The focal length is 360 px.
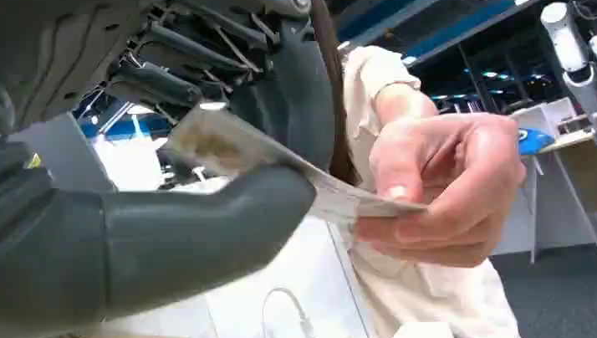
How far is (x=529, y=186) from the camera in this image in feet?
6.263

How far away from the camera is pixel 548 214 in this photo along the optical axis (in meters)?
1.903

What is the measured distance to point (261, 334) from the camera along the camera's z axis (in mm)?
324

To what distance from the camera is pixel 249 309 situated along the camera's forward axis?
0.323 metres

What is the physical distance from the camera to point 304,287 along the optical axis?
372mm

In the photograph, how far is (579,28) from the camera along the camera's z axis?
132.8cm

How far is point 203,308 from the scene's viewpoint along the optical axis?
0.296m

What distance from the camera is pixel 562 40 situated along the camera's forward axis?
130.9cm
